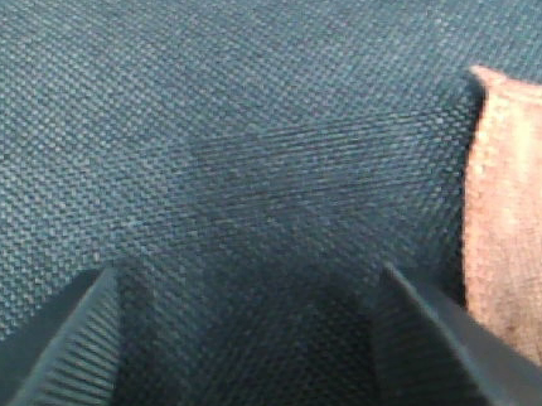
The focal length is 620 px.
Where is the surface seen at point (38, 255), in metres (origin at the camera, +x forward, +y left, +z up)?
(0.126, 0.047, -0.011)

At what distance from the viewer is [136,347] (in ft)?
0.40

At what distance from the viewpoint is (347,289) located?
125 mm

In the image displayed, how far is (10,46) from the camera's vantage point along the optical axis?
13.8 cm

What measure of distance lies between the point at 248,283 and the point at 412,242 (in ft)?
0.11

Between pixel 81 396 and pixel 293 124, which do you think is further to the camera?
pixel 293 124

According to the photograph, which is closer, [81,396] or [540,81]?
[81,396]

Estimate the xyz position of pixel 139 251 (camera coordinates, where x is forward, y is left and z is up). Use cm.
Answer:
(12.6, 2.7, -1.0)

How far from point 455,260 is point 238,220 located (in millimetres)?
44

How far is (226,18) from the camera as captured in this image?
0.14m

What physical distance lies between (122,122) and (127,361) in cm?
5.0

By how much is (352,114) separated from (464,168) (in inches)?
1.02

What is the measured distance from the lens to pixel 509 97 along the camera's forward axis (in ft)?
0.45

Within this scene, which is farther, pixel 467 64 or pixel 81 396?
pixel 467 64

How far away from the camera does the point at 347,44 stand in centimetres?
14.1

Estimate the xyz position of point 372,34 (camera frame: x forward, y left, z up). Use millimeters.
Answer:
(142, -23, 39)

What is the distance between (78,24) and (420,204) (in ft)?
0.28

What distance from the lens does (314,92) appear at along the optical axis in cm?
13.8

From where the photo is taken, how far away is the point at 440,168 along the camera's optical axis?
0.13 m

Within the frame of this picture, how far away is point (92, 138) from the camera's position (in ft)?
0.44

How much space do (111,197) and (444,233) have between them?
69 millimetres
